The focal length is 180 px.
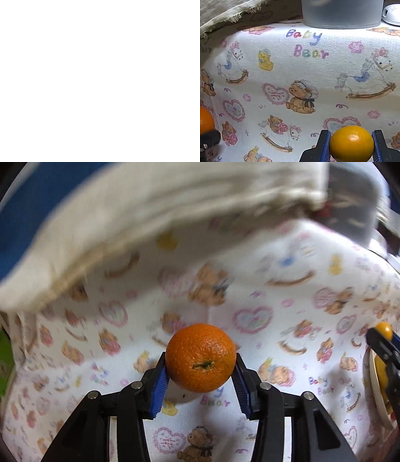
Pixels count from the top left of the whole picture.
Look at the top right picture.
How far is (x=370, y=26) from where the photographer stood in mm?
134

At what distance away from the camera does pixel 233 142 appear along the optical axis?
214 mm

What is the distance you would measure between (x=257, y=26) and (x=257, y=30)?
0.013 metres

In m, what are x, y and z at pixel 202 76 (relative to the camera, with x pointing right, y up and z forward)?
(-0.126, 0.007, 0.199)

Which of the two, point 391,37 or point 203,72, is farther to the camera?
point 203,72

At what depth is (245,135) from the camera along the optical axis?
209mm

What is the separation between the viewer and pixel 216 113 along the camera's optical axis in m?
0.218

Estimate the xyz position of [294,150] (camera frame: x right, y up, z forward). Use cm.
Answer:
(-0.9, -7.6, 18.5)

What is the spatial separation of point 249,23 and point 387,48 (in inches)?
5.44

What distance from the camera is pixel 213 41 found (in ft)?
0.559

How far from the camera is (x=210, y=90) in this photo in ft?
0.667

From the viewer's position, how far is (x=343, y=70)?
0.423 feet

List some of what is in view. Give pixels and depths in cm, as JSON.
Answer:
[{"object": "small yellow-orange citrus fruit", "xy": [351, 145], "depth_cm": 9.3}]

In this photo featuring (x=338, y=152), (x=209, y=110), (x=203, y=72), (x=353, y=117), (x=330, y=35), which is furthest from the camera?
(x=209, y=110)

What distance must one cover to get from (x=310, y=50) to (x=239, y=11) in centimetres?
7.6

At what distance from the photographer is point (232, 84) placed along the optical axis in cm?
18.1

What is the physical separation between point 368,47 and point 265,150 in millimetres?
163

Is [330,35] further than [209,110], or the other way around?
[209,110]
